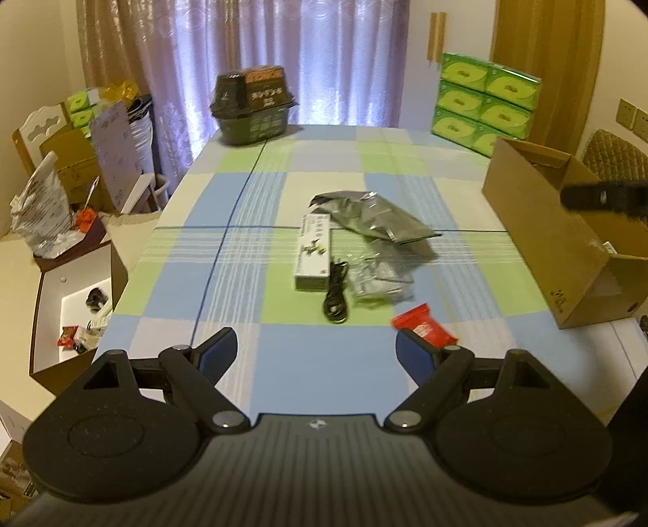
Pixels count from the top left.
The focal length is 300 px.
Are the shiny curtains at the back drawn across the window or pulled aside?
The curtains are drawn across the window.
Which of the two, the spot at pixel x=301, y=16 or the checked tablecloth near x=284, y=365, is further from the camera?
The spot at pixel x=301, y=16
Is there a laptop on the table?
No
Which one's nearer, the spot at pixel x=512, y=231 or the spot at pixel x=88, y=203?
The spot at pixel x=512, y=231
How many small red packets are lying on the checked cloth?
One
